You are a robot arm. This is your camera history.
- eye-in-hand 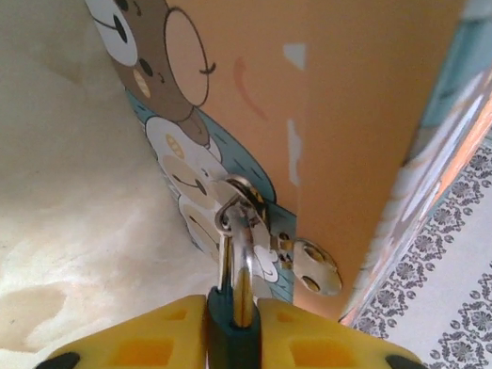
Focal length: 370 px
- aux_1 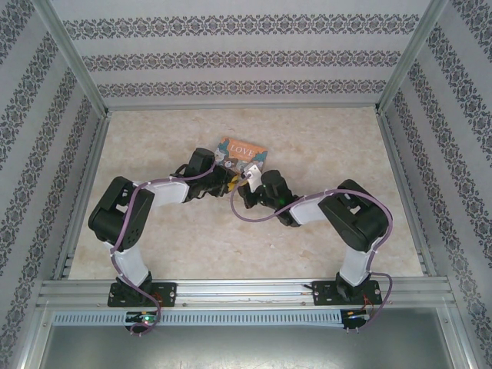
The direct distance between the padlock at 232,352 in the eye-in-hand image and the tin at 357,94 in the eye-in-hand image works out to 54 millimetres.
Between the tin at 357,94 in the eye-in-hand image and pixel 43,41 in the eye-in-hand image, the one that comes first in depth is the tin at 357,94 in the eye-in-hand image.
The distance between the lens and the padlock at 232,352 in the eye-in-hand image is 73 millimetres.
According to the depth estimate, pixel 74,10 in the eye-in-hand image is 75 millimetres from the camera.
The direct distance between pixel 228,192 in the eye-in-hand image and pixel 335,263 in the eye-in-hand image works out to 29 millimetres.
